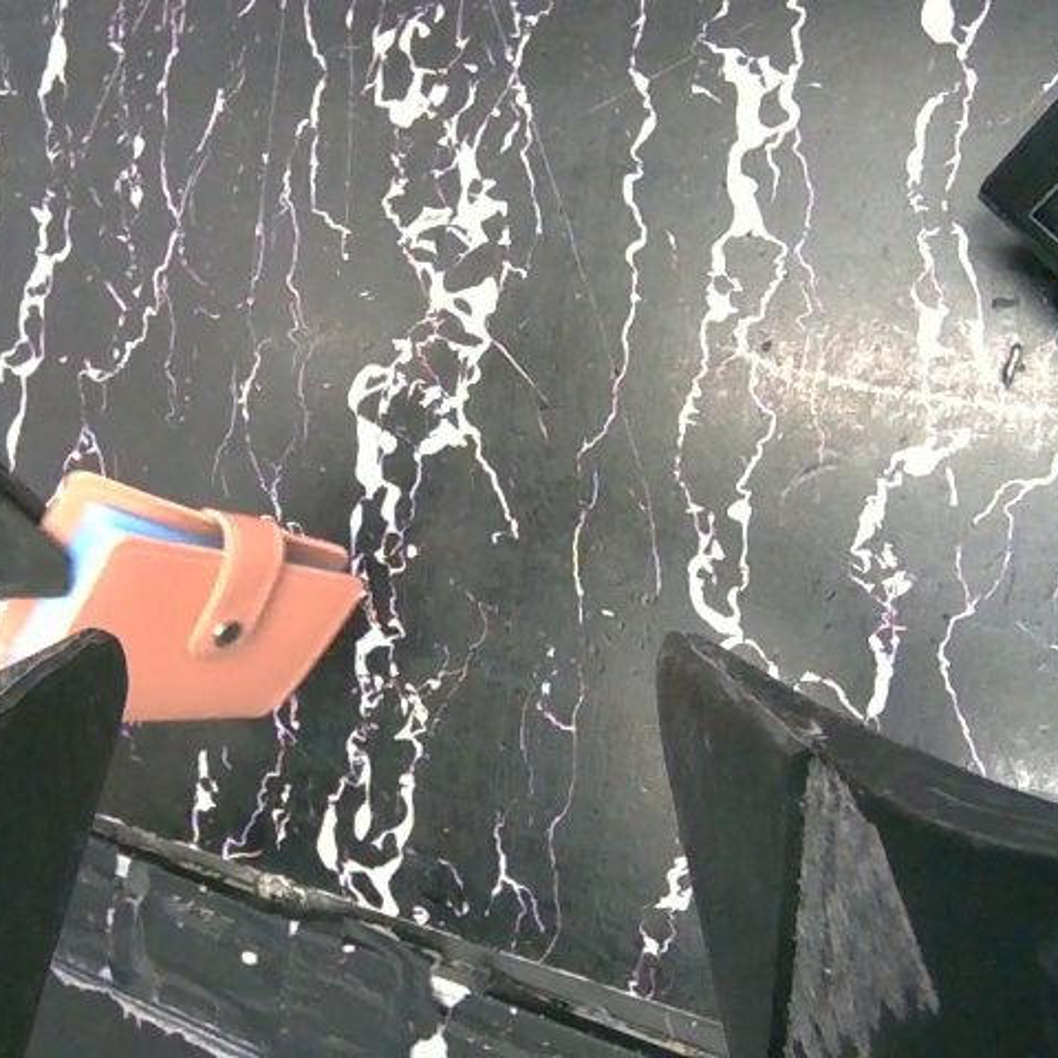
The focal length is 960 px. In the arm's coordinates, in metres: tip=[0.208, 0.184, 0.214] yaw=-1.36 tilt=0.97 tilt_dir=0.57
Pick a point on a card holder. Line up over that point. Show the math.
Card holder: pixel (221, 594)
Going straight down, the gripper lands at: (666, 593)
Offset right in the image ≈ -0.107 m
Offset up in the image ≈ 0.002 m
Image right, in the arm's axes = (cos(yaw), sin(yaw)) = (cos(-1.36), sin(-1.36)) = (0.209, -0.978)
Image up, in the arm's axes = (-sin(yaw), cos(yaw)) = (0.978, 0.209)
Move = offset right · image right + offset up · image up = -0.107 · (0.209, -0.978) + 0.002 · (0.978, 0.209) = (-0.020, 0.105) m
New position = tip + move = (0.208, 0.184) + (-0.020, 0.105) = (0.188, 0.289) m
Length of the move = √((-0.020)² + 0.105²) = 0.107 m
Lined up before the move (within 0.02 m)? 0.107 ≥ 0.02, so no
